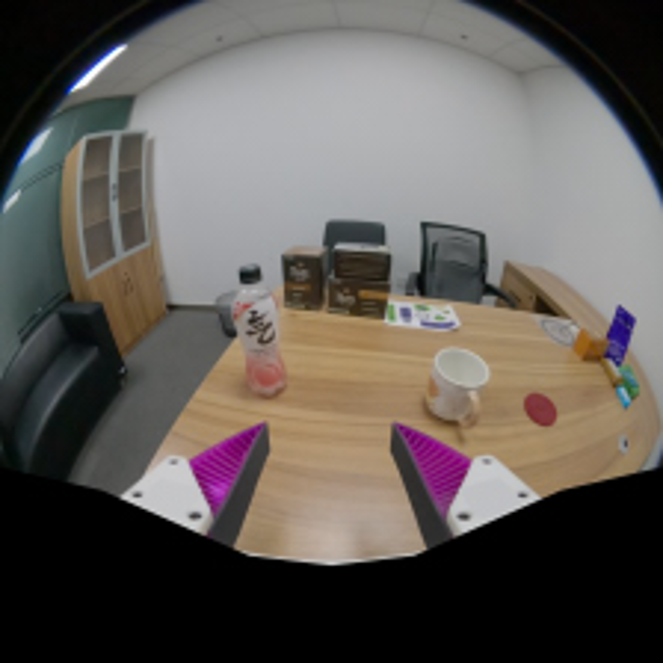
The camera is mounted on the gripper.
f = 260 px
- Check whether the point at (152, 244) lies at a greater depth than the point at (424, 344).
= Yep
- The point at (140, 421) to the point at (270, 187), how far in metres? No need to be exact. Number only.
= 1.7
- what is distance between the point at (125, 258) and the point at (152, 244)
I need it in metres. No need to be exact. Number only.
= 0.4
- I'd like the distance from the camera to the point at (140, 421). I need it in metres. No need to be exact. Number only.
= 1.1
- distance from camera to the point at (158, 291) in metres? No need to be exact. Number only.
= 2.0
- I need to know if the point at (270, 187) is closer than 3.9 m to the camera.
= Yep
